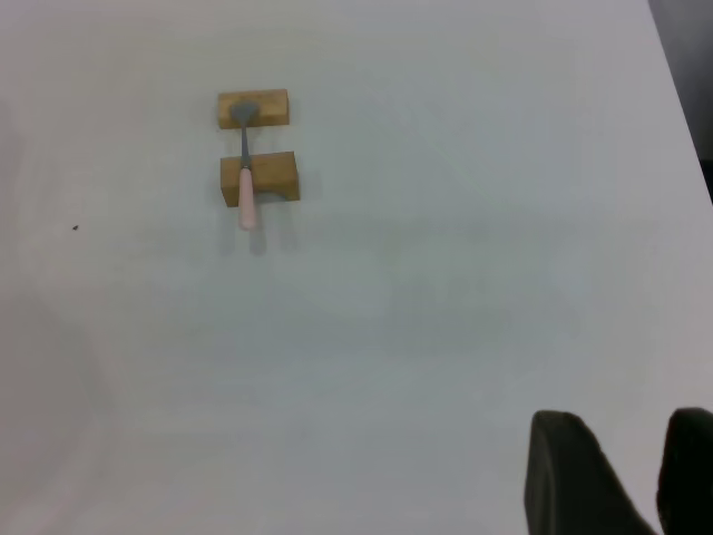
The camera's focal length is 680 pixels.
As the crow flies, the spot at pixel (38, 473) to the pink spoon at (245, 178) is 262 mm.
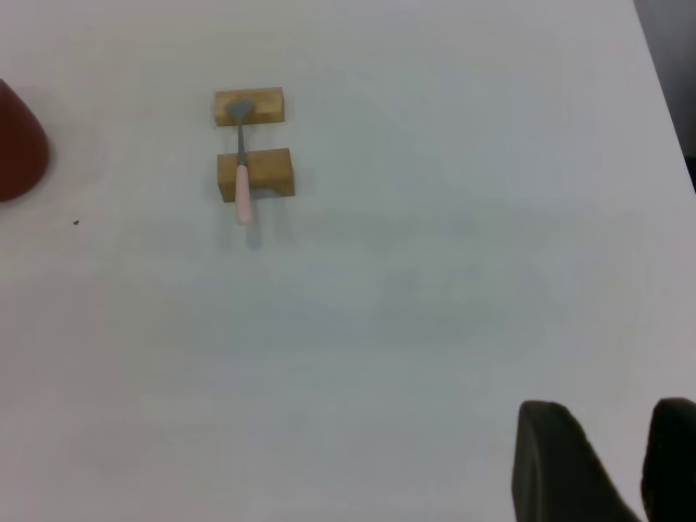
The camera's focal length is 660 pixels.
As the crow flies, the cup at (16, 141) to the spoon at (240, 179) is 191 mm.
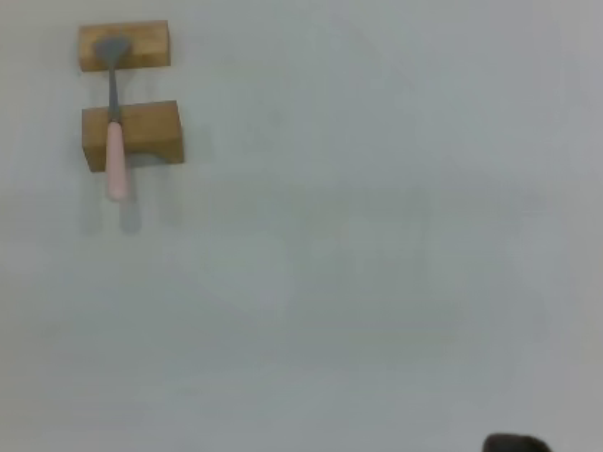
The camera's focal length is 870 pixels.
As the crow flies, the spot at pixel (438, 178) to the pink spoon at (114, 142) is 213 mm.
